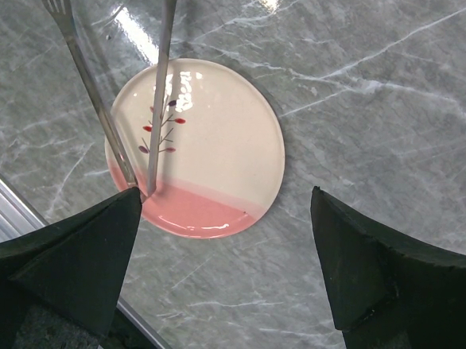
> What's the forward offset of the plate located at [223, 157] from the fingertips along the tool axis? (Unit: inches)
5.6
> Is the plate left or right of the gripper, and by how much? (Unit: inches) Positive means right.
-0.4
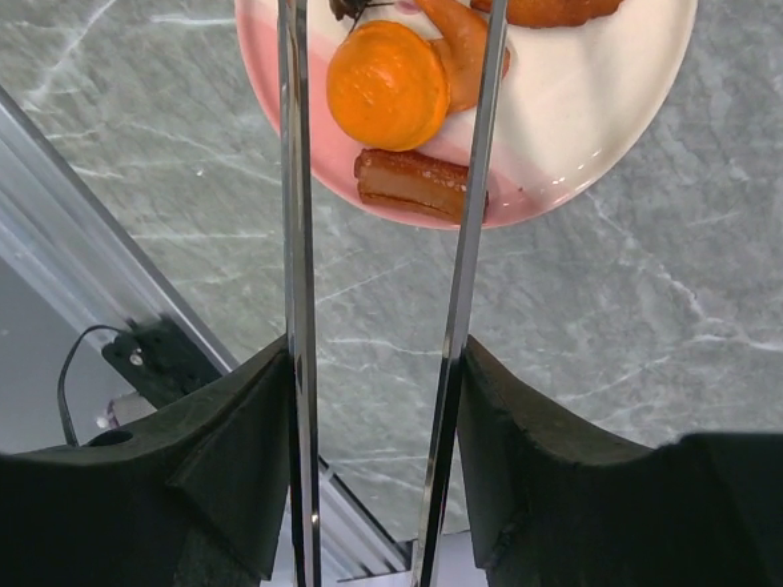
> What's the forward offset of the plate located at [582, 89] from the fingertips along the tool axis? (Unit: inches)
6.2
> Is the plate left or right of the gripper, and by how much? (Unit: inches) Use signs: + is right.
3.8
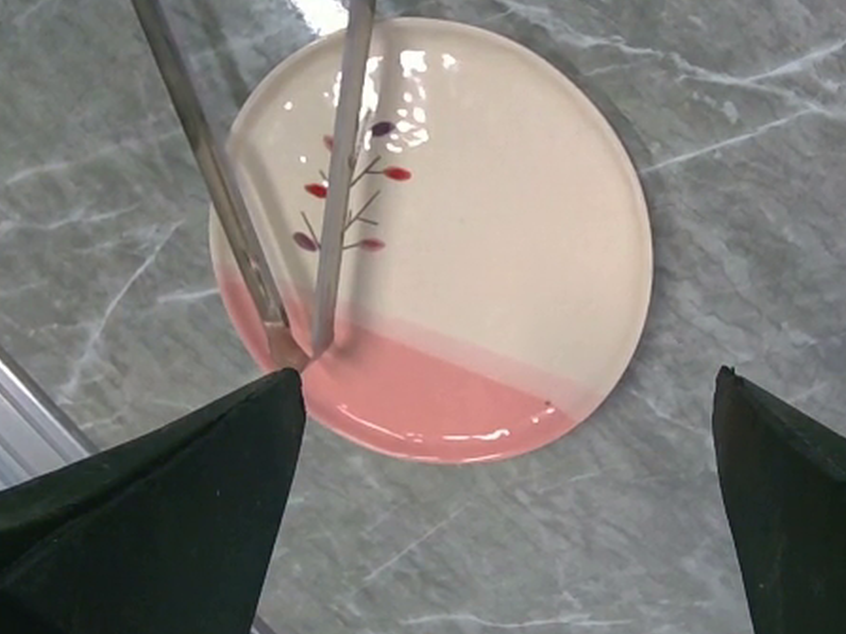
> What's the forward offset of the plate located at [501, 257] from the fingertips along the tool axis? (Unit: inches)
5.8
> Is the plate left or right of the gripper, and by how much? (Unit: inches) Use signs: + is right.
-0.3
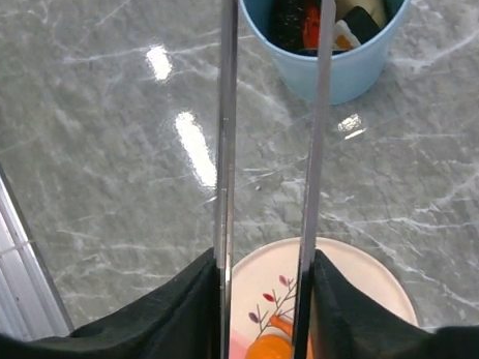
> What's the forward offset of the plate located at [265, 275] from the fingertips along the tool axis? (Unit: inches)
4.9
